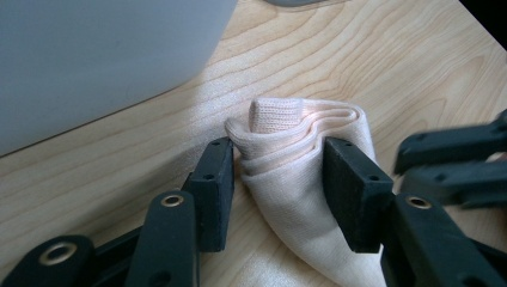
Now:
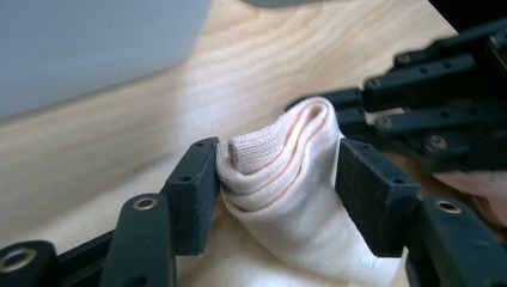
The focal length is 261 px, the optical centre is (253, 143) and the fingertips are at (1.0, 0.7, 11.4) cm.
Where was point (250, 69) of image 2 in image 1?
[271, 78]
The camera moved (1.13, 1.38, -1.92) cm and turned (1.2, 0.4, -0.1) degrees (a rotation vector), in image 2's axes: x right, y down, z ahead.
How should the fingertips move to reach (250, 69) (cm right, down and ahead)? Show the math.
In image 1: (271, 78)
Lens distortion: small
With the camera's turn undone = (271, 78) rotated by (-1.2, -0.4, 0.1) degrees = (269, 84)
Shift in x = 269 - 250 = 19 px
Pixels from centre = 269 - 253 = 16 px
Depth = (focal length * move right - pixels from centre * move ahead) / shift = (261 * 1.13 - 16 * (-1.92)) / 19 = (294.93 - (-30.72)) / 19 = 325.65 / 19 = 17.1 cm
Right of the camera = (x - centre x) * depth / focal length = (250 - 253) * 17.1 / 261 = -0.2 cm
Down from the camera = (y - centre y) * depth / focal length = (69 - 143) * 17.1 / 261 = -4.8 cm
From the fingertips = (right, down, depth) - fingertips = (-0.2, -4.8, 17.1) - (1.0, 0.7, 11.4) = (-1.2, -5.5, 5.7) cm
Between the fingers? no
